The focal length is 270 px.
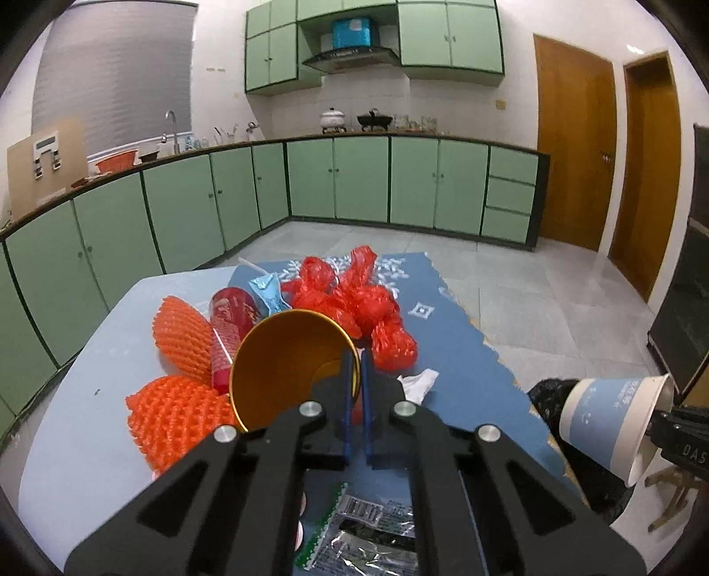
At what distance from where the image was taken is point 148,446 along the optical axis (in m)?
0.102

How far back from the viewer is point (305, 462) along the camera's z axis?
0.066 metres

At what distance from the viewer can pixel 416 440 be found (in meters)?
0.065

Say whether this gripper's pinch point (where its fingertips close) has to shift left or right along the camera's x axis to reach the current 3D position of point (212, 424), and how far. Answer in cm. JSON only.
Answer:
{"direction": "left", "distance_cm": 8.1}

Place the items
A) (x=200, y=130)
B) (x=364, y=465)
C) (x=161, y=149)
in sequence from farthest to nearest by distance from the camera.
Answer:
(x=200, y=130), (x=161, y=149), (x=364, y=465)

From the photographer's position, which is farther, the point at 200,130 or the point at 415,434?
the point at 200,130

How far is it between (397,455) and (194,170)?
5.841ft

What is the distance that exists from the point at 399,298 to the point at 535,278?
1550 mm

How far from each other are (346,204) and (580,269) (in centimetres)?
201.0

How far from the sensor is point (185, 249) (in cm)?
142.0

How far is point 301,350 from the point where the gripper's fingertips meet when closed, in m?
0.044

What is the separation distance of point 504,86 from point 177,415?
280.6cm

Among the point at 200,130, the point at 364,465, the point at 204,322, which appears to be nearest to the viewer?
the point at 364,465

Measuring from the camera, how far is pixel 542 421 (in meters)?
0.185

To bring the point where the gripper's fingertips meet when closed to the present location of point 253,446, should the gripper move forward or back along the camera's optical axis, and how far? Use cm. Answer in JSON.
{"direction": "back", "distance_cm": 6.4}

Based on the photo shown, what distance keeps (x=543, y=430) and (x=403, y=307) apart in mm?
217

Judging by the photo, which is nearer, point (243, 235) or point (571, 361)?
point (571, 361)

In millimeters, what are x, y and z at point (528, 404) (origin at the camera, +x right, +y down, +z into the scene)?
(162, 107, 203)

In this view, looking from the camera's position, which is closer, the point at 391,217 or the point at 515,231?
the point at 515,231

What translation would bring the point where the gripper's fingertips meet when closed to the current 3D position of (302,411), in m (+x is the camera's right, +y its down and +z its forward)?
(-0.016, 0.003, -0.053)

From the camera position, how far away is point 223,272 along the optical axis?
16.68 inches

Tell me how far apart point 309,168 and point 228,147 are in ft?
2.574

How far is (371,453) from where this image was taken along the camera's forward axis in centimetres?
6.8

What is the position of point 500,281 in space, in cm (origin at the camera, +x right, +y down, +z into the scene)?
(84.0, -5.5, 142.9)

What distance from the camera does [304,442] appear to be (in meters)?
0.069

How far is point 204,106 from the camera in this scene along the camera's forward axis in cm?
169.2

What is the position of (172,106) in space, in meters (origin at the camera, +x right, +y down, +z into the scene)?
(-1.450, -1.456, 1.392)
